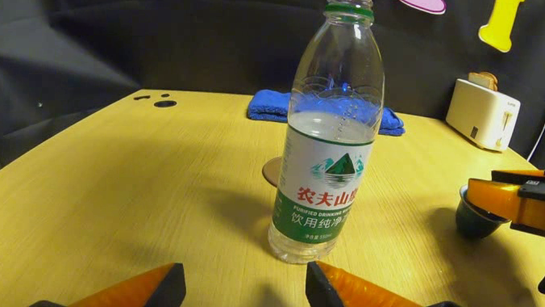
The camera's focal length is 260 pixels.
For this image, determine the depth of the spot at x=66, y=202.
218mm
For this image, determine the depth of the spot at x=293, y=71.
581mm
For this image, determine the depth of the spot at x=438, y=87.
597mm
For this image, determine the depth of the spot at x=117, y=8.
442mm
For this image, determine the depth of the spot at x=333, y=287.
117mm
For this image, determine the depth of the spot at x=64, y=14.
414mm
